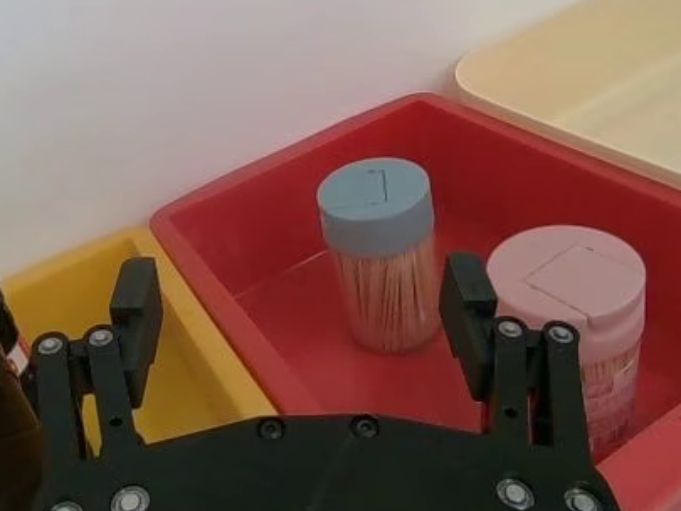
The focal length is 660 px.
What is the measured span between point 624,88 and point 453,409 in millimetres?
314

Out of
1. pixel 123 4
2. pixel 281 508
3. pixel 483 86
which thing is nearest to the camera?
pixel 281 508

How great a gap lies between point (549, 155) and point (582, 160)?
16 mm

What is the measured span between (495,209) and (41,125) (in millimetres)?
237

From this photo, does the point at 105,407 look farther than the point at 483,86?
No

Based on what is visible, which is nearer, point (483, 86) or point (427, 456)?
point (427, 456)

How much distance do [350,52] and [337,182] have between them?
0.331ft

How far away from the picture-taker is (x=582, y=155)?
0.313 metres

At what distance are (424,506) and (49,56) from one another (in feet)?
0.833

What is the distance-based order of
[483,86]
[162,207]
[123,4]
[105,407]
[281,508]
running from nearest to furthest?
[281,508] < [105,407] < [123,4] < [162,207] < [483,86]

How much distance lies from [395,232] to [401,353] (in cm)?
7.3

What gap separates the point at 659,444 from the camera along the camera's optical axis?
18.7 cm

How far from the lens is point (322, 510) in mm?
106

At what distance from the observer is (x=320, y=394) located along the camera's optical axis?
316mm

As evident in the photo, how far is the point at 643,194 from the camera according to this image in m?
0.276

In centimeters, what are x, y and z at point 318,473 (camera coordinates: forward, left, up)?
(11.1, 0.4, -3.6)

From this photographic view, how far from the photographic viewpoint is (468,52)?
421 millimetres

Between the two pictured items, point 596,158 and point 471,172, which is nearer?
point 596,158

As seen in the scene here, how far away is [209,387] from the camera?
0.266m

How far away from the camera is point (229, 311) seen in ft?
0.887

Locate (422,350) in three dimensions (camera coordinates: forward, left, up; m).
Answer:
(0.334, -0.040, -0.046)

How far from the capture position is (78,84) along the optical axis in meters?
0.289

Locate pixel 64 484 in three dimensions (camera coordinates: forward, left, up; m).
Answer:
(0.108, 0.045, -0.038)
